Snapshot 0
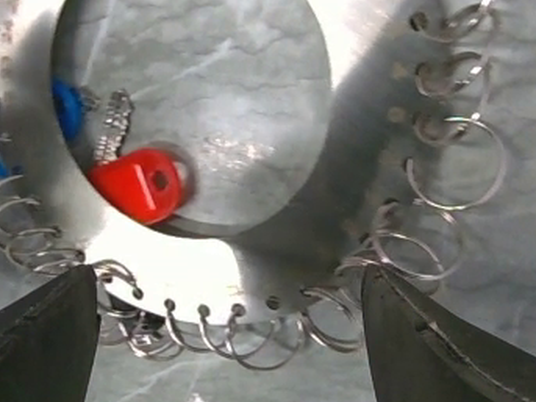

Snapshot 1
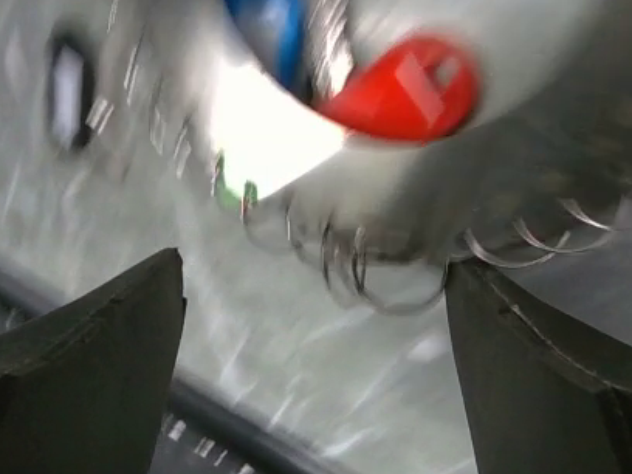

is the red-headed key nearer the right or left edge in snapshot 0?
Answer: left
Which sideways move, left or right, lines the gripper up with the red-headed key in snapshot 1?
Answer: right
